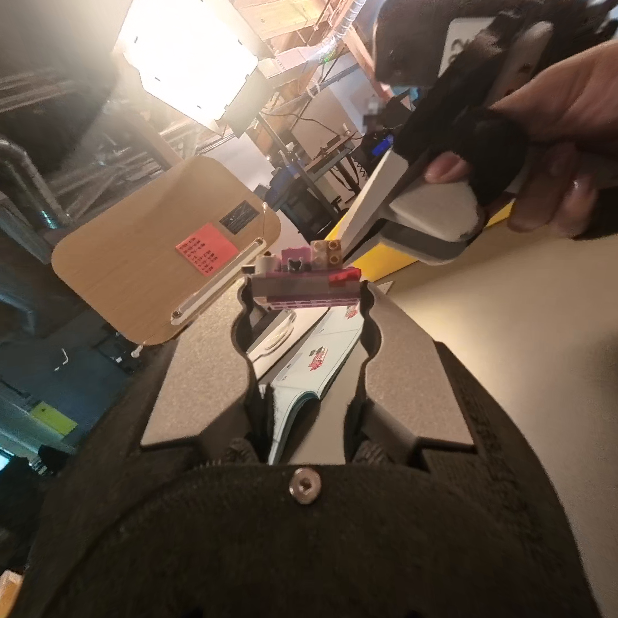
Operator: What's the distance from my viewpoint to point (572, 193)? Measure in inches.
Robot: 5.0 inches from the camera.
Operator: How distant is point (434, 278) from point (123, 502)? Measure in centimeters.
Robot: Looks like 31.7 centimeters.
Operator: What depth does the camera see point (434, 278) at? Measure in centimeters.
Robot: I'd estimate 30.0 centimeters.
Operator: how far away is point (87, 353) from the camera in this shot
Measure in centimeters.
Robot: The camera is 485.4 centimeters from point (87, 353).
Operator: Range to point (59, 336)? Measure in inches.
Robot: 184.8 inches or so.
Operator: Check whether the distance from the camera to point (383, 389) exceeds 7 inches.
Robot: no
